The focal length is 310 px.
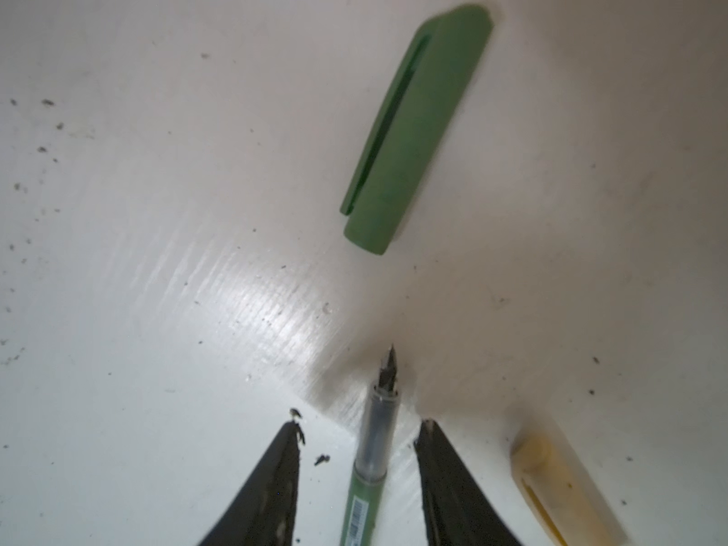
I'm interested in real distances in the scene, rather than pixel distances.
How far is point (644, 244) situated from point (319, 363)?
102 millimetres

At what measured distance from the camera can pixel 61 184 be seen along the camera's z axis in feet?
0.308

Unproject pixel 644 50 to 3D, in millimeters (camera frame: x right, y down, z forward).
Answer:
(69, -52, 75)

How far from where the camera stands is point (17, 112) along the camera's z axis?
3.52 inches

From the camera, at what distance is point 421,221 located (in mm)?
90

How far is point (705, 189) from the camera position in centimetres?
8.2

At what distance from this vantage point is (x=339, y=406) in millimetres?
109

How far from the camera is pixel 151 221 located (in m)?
0.095

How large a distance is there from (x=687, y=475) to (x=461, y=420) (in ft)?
0.246

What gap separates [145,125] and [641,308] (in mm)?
153

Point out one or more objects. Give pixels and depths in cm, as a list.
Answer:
- green cap (415, 128): 7.5 cm
- green pen (367, 449): 10.6 cm
- tan cap (563, 492): 10.1 cm

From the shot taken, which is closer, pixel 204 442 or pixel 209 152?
pixel 209 152

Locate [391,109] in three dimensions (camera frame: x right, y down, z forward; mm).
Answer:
(7, -40, 78)

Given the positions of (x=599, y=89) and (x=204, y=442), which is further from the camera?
(x=204, y=442)

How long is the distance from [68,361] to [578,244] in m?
0.175

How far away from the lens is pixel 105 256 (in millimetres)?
99

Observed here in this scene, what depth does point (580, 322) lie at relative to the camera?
3.69 inches
